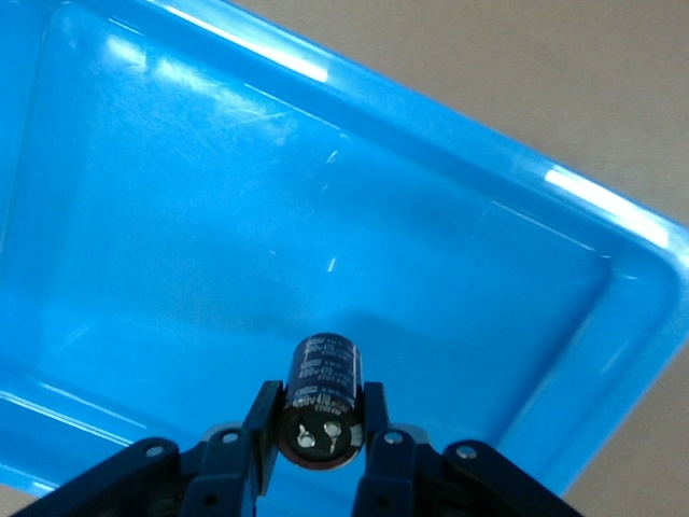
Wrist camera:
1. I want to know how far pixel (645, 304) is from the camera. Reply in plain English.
The distance between the lens and pixel (645, 304) is 189 millimetres.
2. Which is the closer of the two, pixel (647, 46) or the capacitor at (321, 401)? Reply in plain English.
Of the capacitor at (321, 401) and pixel (647, 46), the one nearer the lens is the capacitor at (321, 401).
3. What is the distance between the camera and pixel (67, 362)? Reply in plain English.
Pixel (67, 362) sits 231 millimetres from the camera.
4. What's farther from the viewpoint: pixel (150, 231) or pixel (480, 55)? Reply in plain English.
Ranking pixel (150, 231) and pixel (480, 55) by depth, the farther comes out as pixel (150, 231).
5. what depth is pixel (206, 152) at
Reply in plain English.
The estimated depth of pixel (206, 152) from the camera is 193 millimetres.
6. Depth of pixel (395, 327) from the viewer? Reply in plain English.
Pixel (395, 327) has a depth from the camera of 217 millimetres.
